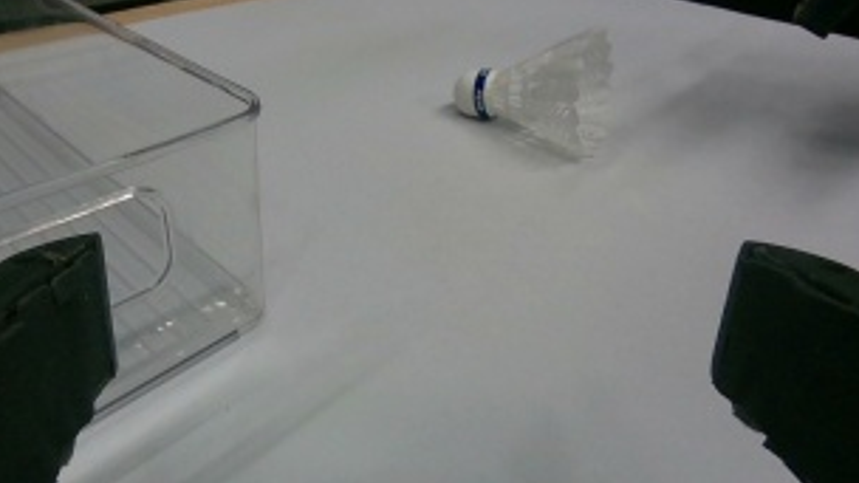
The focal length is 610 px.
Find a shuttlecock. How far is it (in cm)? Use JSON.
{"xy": [541, 88], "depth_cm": 30.3}
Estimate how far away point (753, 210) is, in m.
0.279
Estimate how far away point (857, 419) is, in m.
0.067
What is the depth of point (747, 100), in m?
0.384
